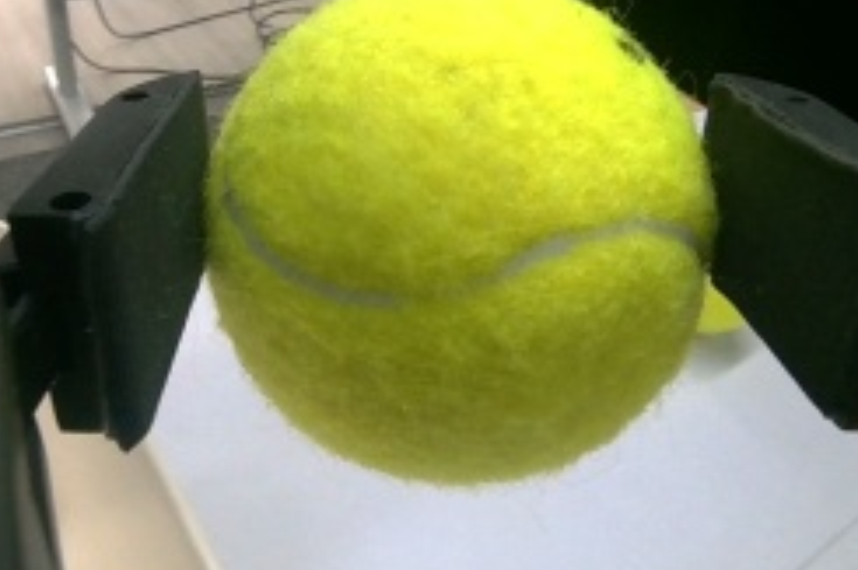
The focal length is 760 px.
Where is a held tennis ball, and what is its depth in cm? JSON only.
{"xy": [460, 215], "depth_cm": 8.5}
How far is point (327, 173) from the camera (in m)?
0.090
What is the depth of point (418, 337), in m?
0.088
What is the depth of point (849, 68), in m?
1.265
